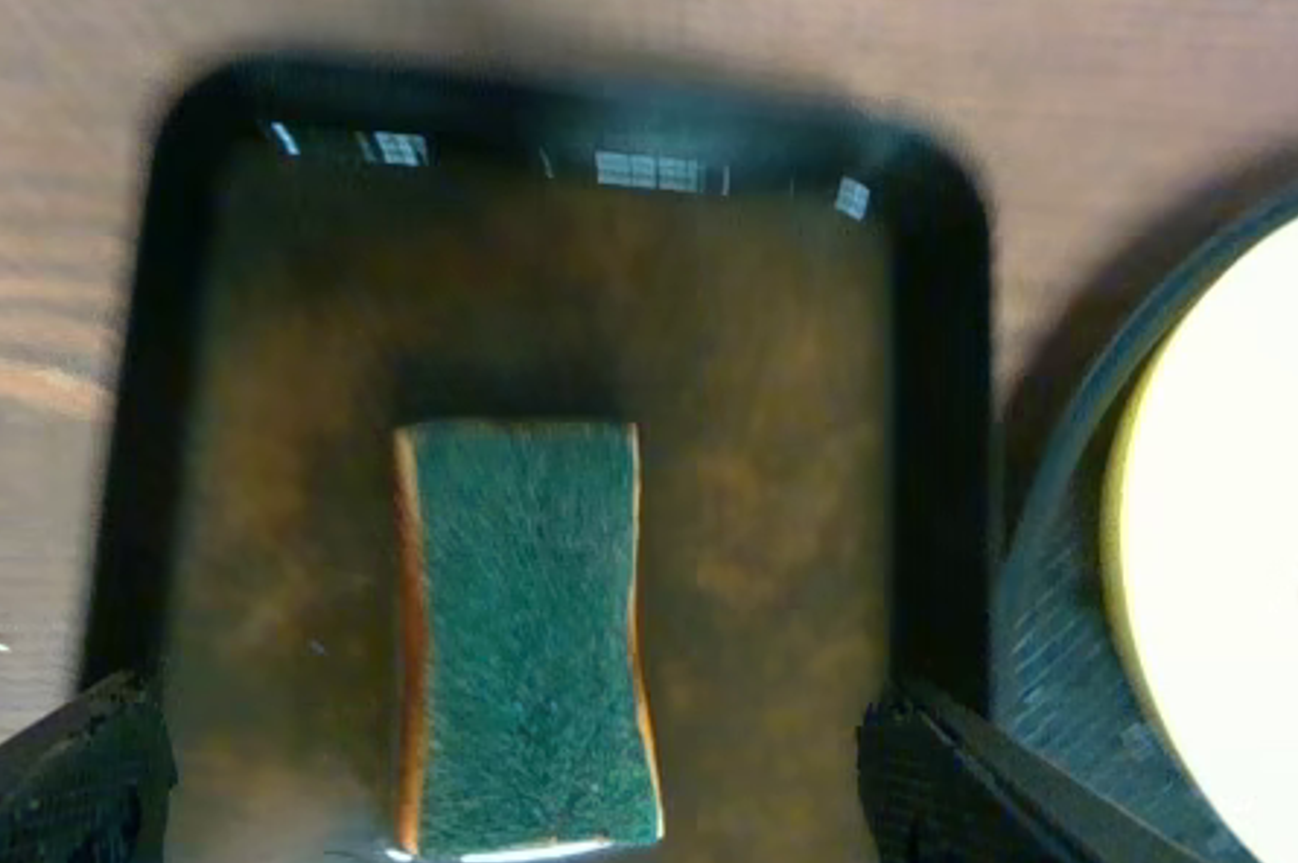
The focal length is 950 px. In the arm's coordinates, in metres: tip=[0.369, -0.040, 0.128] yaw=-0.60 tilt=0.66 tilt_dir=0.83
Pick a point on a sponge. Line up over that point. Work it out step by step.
Sponge: pixel (520, 637)
Where the gripper would land: (459, 648)
Offset right in the image ~ 0.012 m
Offset up in the image ~ 0.001 m
Image right, in the arm's axes = (cos(yaw), sin(yaw)) = (cos(-0.60), sin(-0.60)) = (0.825, -0.565)
Image up, in the arm's axes = (-sin(yaw), cos(yaw)) = (0.565, 0.825)
Move = offset right * image right + offset up * image up = 0.012 * (0.825, -0.565) + 0.001 * (0.565, 0.825) = (0.010, -0.006) m
Target = tip + move = (0.369, -0.040) + (0.010, -0.006) = (0.379, -0.046) m
Distance to move = sqrt(0.010**2 + (-0.006)**2) = 0.012 m
Lined up already (within 0.02 m)? 0.012 < 0.02, so yes
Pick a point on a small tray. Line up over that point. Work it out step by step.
Small tray: pixel (926, 418)
Where the gripper would land: (459, 648)
Offset right in the image ~ 0.111 m
Offset up in the image ~ 0.052 m
Image right, in the arm's axes = (cos(yaw), sin(yaw)) = (cos(-0.60), sin(-0.60)) = (0.825, -0.565)
Image up, in the arm's axes = (-sin(yaw), cos(yaw)) = (0.565, 0.825)
Move = offset right * image right + offset up * image up = 0.111 * (0.825, -0.565) + 0.052 * (0.565, 0.825) = (0.121, -0.020) m
Target = tip + move = (0.369, -0.040) + (0.121, -0.020) = (0.490, -0.060) m
Distance to move = sqrt(0.121**2 + (-0.020)**2) = 0.123 m
Lined up already (within 0.02 m)? 0.123 >= 0.02, so no
